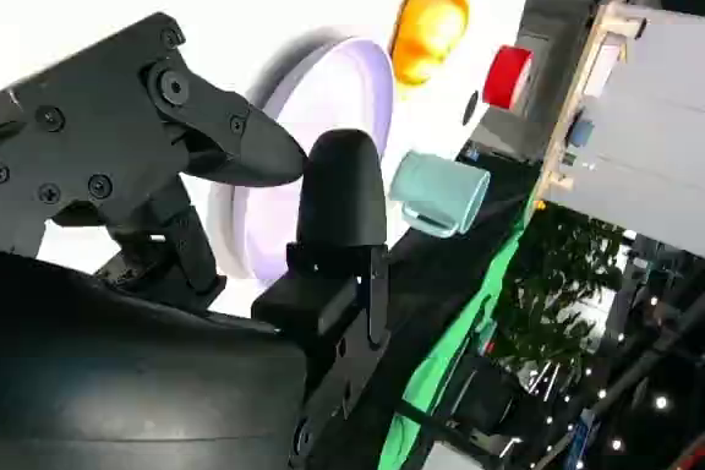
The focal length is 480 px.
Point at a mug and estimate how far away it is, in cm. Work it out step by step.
Location: (442, 191)
Endpoints: (393, 181), (478, 209)
Size in pixels = √((478 - 393)² + (209 - 181)²) = 89 px
Physical size ≈ 10.8 cm
Distance = focal length · physical size / size in pixels = 480 · 10.8 / 89 = 58.2 cm
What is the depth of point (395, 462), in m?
0.995
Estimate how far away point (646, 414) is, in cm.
370.9
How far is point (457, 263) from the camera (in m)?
1.022
